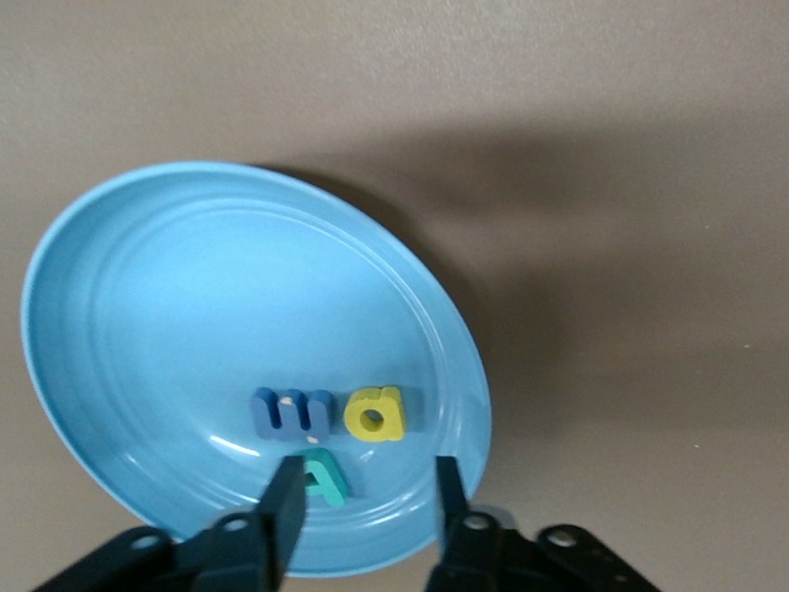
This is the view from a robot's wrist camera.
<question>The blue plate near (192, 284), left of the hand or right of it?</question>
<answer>I'd say left.</answer>
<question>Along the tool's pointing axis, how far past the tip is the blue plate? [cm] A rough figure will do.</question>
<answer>It's 4 centimeters.</answer>
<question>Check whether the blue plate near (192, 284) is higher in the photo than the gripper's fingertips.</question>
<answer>Yes.</answer>
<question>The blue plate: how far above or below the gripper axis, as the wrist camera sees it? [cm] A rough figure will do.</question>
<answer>Jog 7 centimeters up.</answer>
